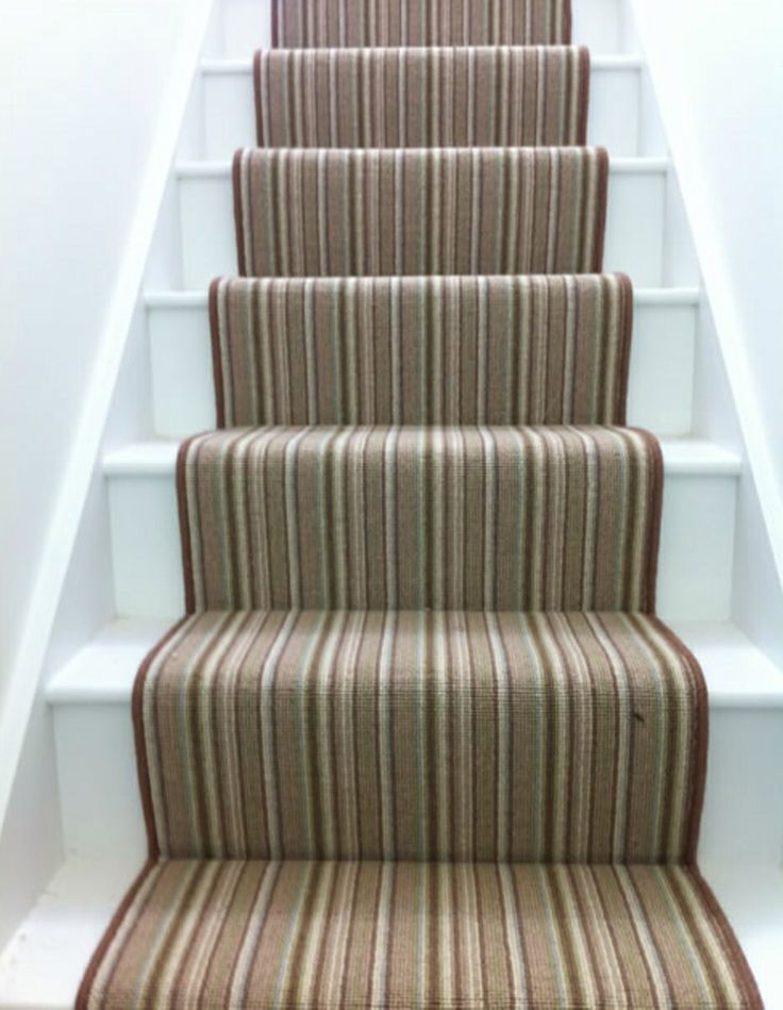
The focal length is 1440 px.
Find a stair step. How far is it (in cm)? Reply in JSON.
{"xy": [679, 536], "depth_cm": 185.2}
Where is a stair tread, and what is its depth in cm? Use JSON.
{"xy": [167, 459], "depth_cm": 187.9}
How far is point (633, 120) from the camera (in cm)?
245.8
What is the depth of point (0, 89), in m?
1.62
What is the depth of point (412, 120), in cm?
246.1
